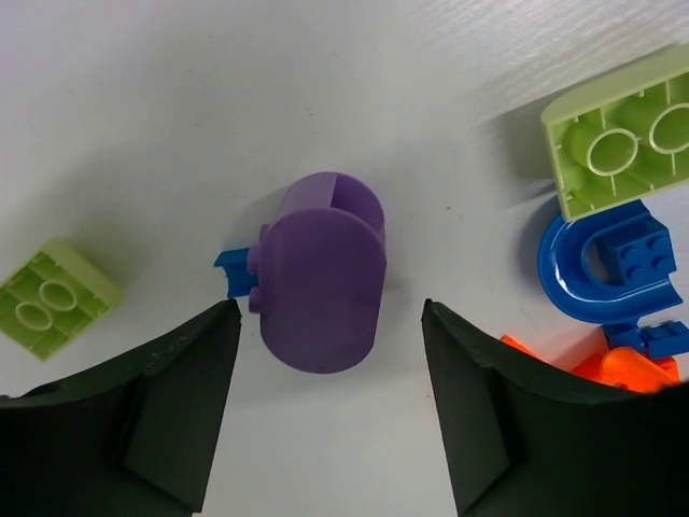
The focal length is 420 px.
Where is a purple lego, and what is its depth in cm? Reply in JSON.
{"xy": [319, 263], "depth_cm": 12.7}
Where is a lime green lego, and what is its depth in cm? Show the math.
Pixel: (616, 129)
Edges: (607, 76), (647, 193)
Apparent size = √((647 - 607)² + (193 - 76)²) = 124 px
Real size ≈ 3.5 cm
Depth = focal length · real size / apparent size = 420 · 3.5 / 124 = 11.9 cm
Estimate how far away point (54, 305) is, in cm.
15.2
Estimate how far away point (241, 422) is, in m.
0.212
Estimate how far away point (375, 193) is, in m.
0.147
